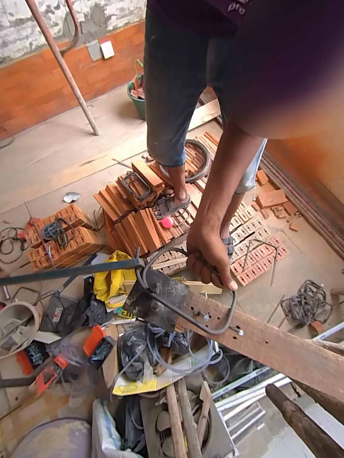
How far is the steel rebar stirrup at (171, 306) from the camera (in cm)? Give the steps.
Endpoints: (144, 261), (228, 328)
Actual size: about 18.7 cm
Size in pixels = sqrt((228 - 144)^2 + (328 - 261)^2) = 107 px
Focal length: about 180 px
Depth = focal length * actual size / size in pixels = 180 * 18.7 / 107 = 31.5 cm
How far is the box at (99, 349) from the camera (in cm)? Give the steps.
Endpoints: (109, 336), (90, 364)
Actual size: about 18.0 cm
Size in pixels = sqrt((109 - 90)^2 + (364 - 336)^2) = 34 px
Depth = focal length * actual size / size in pixels = 180 * 18.0 / 34 = 95.3 cm
